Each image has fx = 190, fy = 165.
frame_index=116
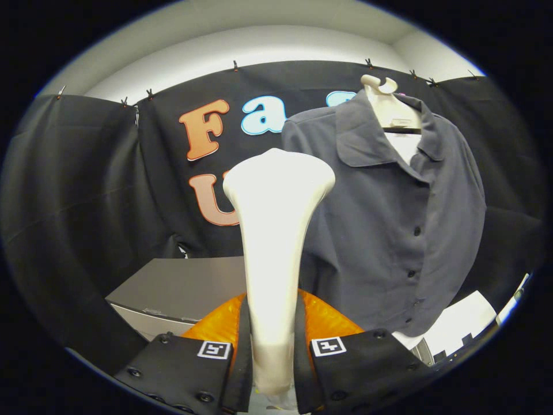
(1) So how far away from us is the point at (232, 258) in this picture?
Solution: Roughly 588 mm.
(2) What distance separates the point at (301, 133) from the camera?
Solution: Roughly 285 mm.
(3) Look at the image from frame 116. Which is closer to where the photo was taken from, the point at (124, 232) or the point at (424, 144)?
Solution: The point at (424, 144).
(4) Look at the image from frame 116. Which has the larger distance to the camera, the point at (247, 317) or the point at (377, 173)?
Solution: The point at (377, 173).
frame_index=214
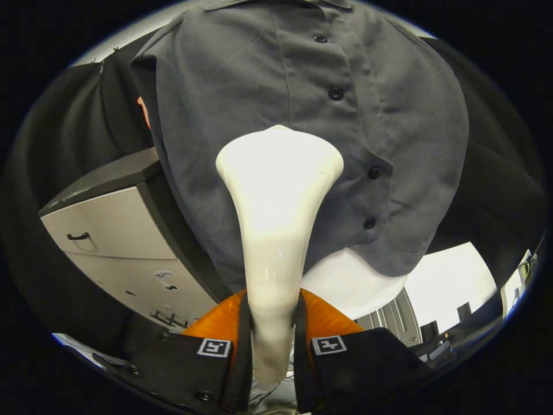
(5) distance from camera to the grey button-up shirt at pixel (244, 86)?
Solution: Roughly 159 mm.
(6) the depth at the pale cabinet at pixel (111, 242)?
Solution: Roughly 248 mm.
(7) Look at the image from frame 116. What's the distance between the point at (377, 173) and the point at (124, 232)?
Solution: Roughly 1189 mm.
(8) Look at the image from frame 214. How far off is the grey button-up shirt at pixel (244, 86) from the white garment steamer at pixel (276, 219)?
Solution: Roughly 164 mm.
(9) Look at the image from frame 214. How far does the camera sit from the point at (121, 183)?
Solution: Roughly 183 mm.
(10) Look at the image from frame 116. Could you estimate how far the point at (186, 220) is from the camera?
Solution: Roughly 1136 mm.
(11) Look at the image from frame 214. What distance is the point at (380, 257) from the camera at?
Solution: Roughly 277 mm.
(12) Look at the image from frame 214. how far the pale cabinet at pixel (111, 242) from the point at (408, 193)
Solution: Roughly 509 mm.
